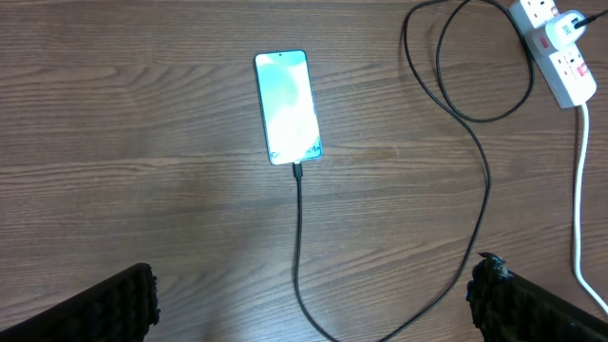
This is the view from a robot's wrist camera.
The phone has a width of 2.9 in.
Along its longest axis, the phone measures 6.2 in.
